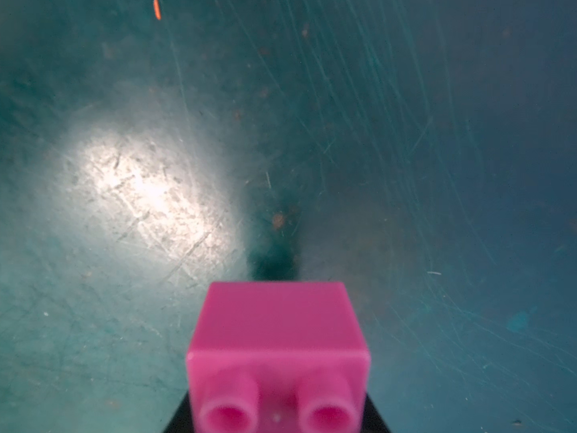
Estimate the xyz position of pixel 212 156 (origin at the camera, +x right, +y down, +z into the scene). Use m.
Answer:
(-0.030, -0.022, 0.101)

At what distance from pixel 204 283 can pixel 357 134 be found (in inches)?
3.54

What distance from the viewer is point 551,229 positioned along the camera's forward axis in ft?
0.443

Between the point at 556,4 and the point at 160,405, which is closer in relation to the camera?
the point at 556,4

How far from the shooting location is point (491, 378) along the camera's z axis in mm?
174

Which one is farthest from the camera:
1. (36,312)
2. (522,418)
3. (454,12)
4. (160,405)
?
(522,418)

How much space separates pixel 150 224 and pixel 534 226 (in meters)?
0.172

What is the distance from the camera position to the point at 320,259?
12.6cm

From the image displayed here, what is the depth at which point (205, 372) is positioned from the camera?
0.199 ft

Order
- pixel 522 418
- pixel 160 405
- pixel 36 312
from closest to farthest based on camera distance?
pixel 36 312 → pixel 160 405 → pixel 522 418

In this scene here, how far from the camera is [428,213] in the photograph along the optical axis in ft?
0.405

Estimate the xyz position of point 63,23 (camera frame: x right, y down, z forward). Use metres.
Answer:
(-0.072, -0.057, 0.079)

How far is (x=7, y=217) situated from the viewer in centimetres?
10.0

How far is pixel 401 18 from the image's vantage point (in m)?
0.093

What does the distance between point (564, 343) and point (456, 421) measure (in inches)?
3.06

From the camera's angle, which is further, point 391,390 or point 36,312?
point 391,390

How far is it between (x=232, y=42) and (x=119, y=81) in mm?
41

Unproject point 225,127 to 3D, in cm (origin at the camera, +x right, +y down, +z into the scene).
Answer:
(-2.4, -3.1, 9.8)

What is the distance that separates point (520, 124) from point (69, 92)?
0.168 metres

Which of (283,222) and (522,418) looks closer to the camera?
(283,222)

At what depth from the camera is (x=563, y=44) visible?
10.3 cm

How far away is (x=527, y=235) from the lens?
0.135 meters

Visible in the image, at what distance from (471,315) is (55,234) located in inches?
8.01
